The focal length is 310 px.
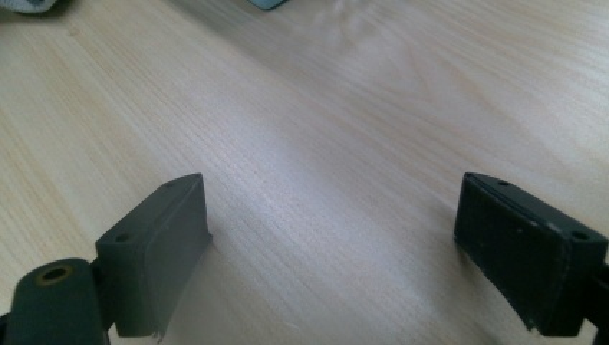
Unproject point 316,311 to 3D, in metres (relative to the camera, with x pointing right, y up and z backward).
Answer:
(0.004, -0.041, -0.091)

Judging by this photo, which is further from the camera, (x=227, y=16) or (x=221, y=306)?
(x=227, y=16)

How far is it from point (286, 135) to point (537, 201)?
8.1 cm

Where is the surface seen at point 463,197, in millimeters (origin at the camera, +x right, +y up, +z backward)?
(44, -7, -86)

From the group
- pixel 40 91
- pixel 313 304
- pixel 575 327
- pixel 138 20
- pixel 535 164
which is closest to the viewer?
pixel 575 327

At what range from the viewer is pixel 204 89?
5.22 inches

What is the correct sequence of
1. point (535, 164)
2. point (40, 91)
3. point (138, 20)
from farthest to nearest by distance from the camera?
point (138, 20) → point (40, 91) → point (535, 164)

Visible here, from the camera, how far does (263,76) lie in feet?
0.44

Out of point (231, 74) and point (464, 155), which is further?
point (231, 74)

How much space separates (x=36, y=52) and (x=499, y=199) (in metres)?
0.20

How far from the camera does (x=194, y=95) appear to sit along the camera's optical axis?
13.1 cm

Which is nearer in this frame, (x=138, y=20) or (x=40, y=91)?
(x=40, y=91)

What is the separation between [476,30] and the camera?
146 mm

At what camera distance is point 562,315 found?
6.1 cm

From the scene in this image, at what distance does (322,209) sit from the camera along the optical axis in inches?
4.18

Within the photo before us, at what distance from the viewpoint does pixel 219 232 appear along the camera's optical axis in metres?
0.10

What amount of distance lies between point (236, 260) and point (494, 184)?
0.08 meters

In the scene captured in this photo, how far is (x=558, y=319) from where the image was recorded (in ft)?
0.20

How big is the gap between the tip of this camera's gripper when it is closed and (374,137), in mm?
28

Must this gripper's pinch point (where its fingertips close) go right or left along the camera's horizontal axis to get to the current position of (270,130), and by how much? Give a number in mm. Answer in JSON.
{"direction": "left", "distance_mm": 22}

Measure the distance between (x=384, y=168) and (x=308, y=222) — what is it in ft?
0.11

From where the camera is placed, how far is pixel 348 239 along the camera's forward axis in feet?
0.33

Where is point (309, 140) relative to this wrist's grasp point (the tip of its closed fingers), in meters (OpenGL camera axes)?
(-0.007, 0.019, -0.007)

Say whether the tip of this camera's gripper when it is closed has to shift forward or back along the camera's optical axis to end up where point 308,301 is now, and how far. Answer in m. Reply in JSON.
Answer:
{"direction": "back", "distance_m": 0.020}

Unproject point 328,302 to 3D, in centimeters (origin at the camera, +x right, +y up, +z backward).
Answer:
(0.7, -3.9, -9.2)

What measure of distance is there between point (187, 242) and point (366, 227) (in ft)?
0.19
